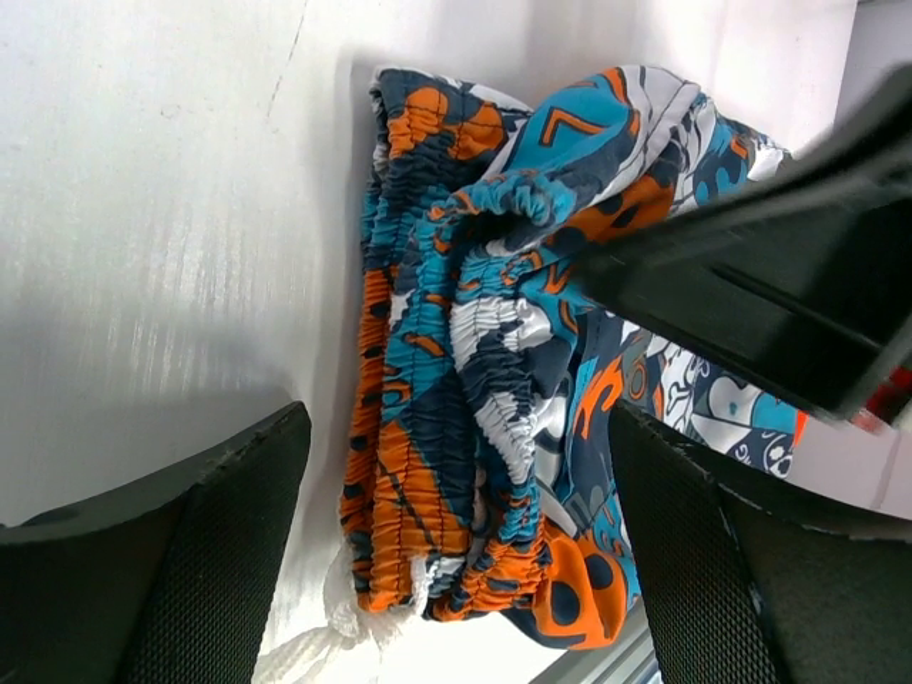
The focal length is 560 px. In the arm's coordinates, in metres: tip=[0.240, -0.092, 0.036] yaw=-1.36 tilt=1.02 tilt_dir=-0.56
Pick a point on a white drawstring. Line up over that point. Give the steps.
White drawstring: pixel (356, 634)
Where the gripper would land: (434, 407)
Offset right in the picture ≈ -0.017 m
Offset up in the picture ≈ -0.074 m
Picture right, in the arm's axes = (cos(yaw), sin(yaw)) = (cos(-1.36), sin(-1.36)) = (0.209, -0.978)
Picture up, in the arm's axes = (-sin(yaw), cos(yaw)) = (0.978, 0.209)
Move = offset right · picture right + offset up · picture up = -0.017 · (0.209, -0.978) + (-0.074) · (0.978, 0.209) = (-0.076, 0.001) m
New position = tip + move = (0.240, -0.092) + (-0.076, 0.001) = (0.164, -0.091) m
Length of the move = √((-0.076)² + 0.001²) = 0.076 m
Lined up before the move (within 0.02 m)? 0.076 ≥ 0.02, so no
